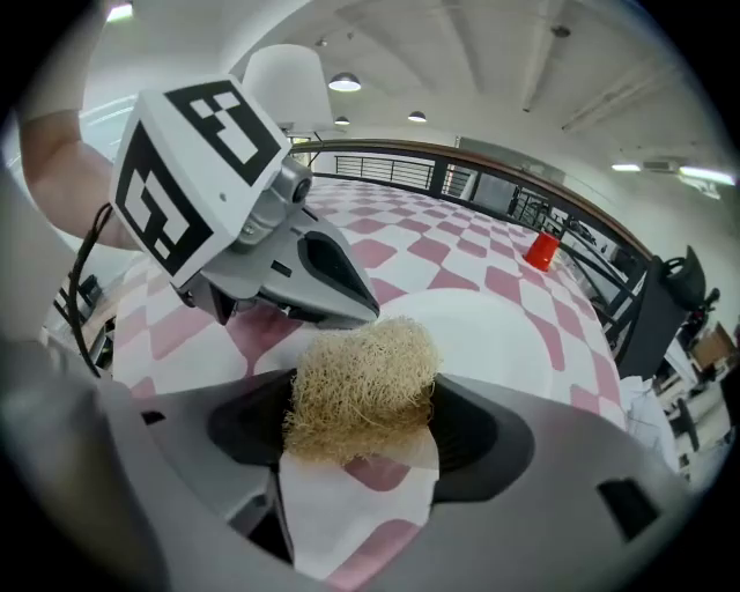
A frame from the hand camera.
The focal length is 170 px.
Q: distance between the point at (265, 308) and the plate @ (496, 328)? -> 26 cm
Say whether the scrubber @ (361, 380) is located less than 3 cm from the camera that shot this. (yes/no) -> no
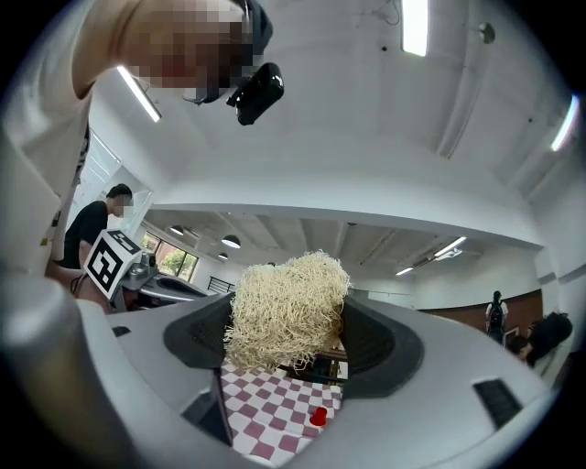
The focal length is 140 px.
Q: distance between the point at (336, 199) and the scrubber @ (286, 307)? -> 141 cm
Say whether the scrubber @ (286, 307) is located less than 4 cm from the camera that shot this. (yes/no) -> no
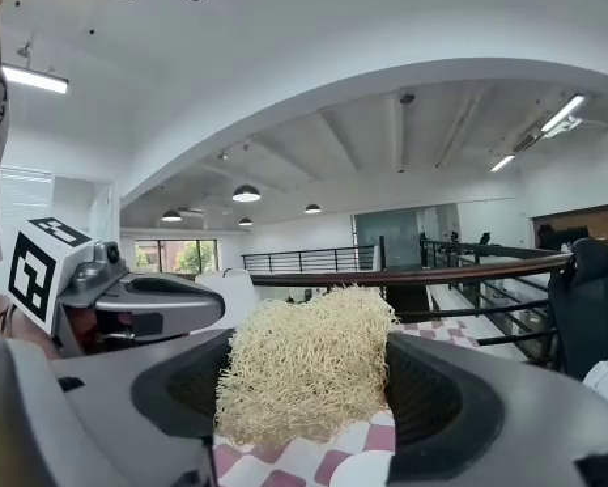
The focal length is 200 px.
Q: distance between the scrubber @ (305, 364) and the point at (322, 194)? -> 687 cm
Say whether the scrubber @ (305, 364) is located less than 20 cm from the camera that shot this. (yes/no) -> yes
